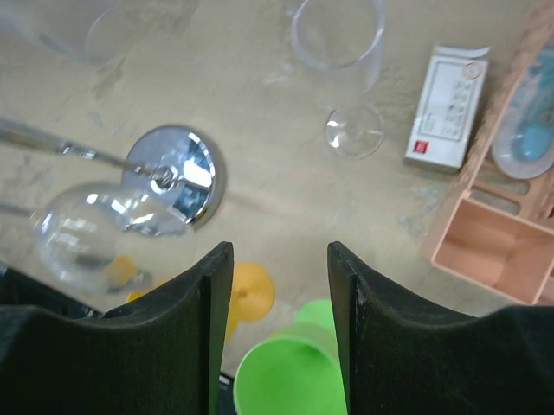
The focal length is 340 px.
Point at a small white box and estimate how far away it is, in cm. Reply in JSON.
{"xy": [453, 86], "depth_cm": 34.3}
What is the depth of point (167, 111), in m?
0.468
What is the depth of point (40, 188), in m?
0.518
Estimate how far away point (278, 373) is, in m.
0.281
